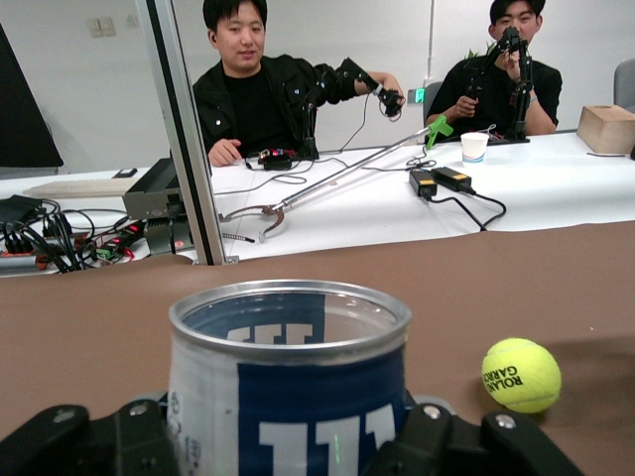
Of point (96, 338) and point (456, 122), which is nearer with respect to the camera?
point (96, 338)

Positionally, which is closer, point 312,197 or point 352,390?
point 352,390

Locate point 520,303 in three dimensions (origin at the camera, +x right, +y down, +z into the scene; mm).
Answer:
(271, 84, 519)

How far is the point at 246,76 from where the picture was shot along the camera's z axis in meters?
1.421

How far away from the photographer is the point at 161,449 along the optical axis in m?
0.088

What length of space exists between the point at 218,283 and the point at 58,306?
24.6cm

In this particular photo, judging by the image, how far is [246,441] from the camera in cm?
8.6

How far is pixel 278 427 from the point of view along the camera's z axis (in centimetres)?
8.5

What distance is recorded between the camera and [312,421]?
86mm

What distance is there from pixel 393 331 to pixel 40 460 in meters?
0.091

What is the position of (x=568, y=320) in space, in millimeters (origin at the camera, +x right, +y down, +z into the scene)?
(314, 100, 483)

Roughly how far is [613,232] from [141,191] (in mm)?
845

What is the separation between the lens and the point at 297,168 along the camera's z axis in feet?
3.814

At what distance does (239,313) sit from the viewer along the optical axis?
147mm

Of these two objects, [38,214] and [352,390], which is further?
[38,214]

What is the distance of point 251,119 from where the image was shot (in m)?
1.465

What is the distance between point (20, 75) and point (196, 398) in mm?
904

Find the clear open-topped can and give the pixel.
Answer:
[288, 371]
